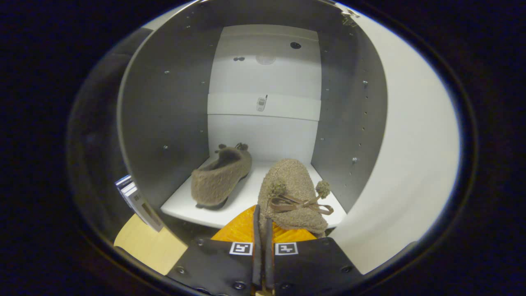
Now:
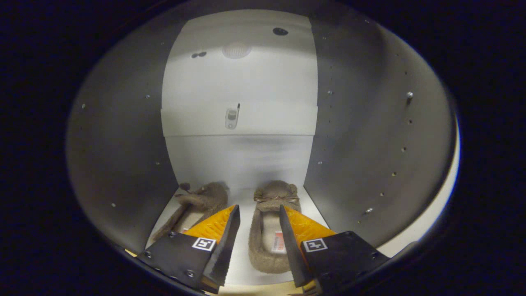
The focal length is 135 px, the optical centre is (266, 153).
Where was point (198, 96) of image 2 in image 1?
[238, 87]
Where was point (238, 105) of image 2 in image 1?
[266, 96]
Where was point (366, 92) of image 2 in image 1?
[346, 86]
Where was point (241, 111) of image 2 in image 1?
[268, 100]
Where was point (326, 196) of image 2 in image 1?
[326, 162]
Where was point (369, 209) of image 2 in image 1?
[353, 158]
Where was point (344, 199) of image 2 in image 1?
[337, 158]
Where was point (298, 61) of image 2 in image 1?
[307, 69]
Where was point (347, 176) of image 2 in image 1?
[338, 141]
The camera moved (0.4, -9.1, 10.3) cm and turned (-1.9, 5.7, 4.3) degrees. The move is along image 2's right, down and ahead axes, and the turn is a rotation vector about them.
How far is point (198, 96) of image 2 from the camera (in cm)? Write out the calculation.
In image 1: (238, 87)
Lens distortion: too large to triangulate
Depth by eye ≈ 21.8 cm
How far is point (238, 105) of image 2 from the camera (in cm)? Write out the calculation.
In image 1: (266, 96)
Lens distortion: too large to triangulate
Depth by eye ≈ 23.8 cm
